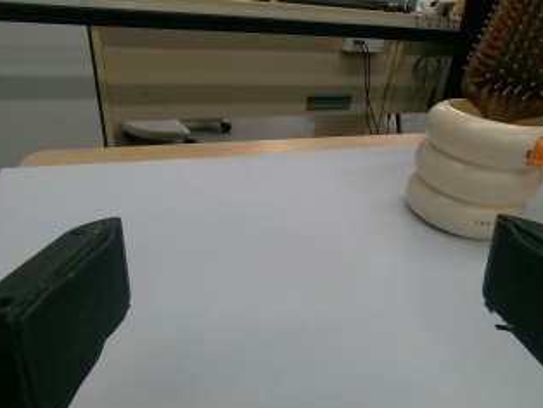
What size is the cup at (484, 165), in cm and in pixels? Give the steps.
Actual size ≈ 9.5 cm
Endpoints: (465, 236), (497, 121)
Size in pixels = √((497 - 465)² + (236 - 121)²) = 119 px
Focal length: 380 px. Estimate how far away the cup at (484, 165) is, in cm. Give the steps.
Distance from the camera = focal length × actual size / size in pixels = 380 × 9.5 / 119 = 30.3 cm
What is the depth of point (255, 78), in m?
1.449
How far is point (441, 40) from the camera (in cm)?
128.3
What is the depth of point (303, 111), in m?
1.595
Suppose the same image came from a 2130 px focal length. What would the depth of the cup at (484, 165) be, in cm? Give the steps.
Distance from the camera = focal length × actual size / size in pixels = 2130 × 9.5 / 119 = 170.0 cm
